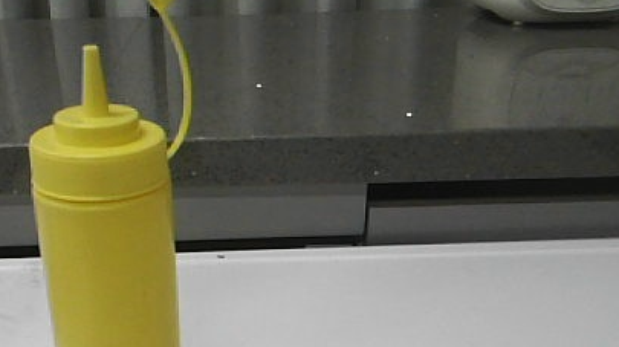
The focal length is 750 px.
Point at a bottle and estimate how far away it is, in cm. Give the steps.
Pixel: (100, 162)
Endpoints: (37, 219), (173, 222)
Apparent size = √((173 − 37)² + (222 − 219)²) = 136 px
Physical size ≈ 6.2 cm
Depth = focal length × physical size ÷ apparent size = 750 × 6.2 ÷ 136 = 34.2 cm
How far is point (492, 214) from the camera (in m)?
0.597
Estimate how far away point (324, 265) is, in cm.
57.4
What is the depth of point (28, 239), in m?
0.597
